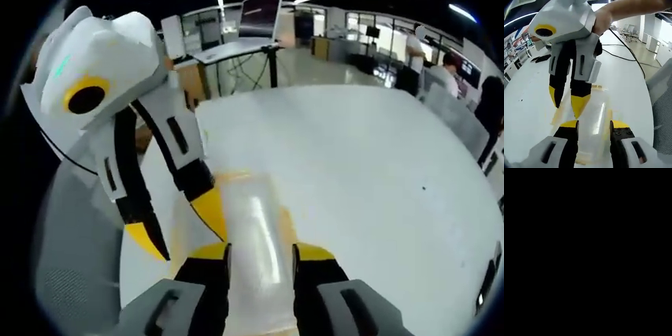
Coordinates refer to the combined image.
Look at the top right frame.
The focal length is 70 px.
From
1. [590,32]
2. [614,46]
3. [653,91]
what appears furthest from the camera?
[614,46]

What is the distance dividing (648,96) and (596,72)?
0.816 feet

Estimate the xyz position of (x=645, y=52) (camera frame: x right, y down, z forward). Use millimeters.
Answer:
(2361, -1353, 2177)

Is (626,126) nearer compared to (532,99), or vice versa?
(626,126)

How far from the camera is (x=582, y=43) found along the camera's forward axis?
8.6 centimetres

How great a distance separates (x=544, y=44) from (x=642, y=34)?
4349mm

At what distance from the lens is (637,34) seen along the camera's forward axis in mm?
3042

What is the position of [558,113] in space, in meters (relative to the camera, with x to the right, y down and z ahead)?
(-0.098, 0.095, 0.219)

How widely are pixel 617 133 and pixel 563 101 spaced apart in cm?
21.9

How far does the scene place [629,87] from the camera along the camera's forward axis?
250mm

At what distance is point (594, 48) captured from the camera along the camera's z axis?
8.7 centimetres

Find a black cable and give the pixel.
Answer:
(622, 58)

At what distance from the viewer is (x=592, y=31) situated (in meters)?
0.082

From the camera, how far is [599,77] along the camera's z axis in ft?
1.002

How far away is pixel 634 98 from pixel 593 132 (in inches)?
6.86

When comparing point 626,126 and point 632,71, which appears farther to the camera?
point 632,71

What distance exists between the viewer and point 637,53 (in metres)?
2.090

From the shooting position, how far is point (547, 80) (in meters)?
0.342
